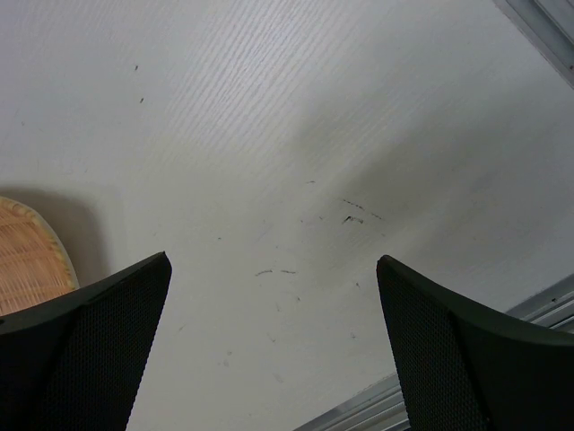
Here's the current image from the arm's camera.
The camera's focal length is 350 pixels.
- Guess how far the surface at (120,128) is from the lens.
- approximately 27 centimeters
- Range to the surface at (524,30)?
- approximately 19 centimeters
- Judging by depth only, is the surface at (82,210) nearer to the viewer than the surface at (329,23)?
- no
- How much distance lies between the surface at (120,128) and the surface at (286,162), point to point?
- approximately 13 centimeters
